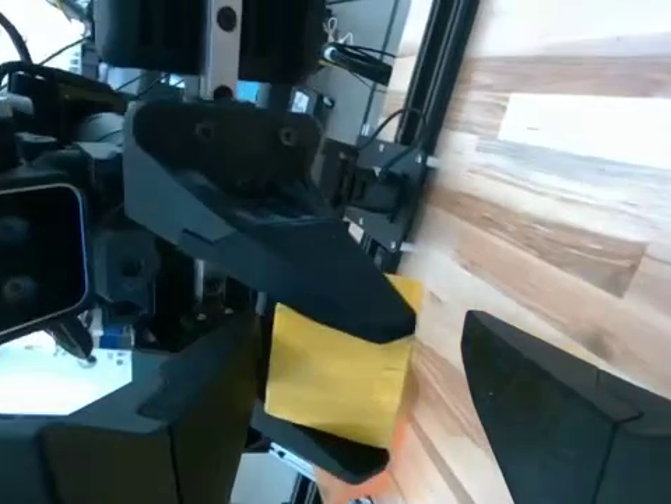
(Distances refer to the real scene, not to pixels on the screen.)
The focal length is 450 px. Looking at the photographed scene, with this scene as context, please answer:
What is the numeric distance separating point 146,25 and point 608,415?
135 mm

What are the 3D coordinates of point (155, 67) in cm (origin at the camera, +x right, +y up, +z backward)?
(-5.1, 5.2, -12.7)

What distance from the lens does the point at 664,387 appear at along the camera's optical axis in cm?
27.8

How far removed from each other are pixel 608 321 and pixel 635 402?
0.292 metres

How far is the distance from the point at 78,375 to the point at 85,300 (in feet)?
13.620

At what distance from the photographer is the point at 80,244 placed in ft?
0.450

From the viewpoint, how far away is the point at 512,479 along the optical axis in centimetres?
8.4

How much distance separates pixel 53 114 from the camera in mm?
204

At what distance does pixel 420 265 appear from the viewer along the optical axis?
542 mm

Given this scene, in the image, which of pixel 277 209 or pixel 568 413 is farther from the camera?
pixel 277 209

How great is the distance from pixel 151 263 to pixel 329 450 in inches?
3.33

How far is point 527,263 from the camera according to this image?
1.285 ft

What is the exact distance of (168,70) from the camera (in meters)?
0.129

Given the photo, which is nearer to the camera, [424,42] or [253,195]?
[253,195]

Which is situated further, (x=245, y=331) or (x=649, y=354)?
(x=649, y=354)

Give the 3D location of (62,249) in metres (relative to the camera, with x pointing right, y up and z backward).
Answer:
(-0.082, 0.001, -0.133)

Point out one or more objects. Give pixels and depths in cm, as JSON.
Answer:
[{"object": "yellow block", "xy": [336, 371], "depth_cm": 10.0}]

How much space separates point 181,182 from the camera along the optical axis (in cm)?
10.7
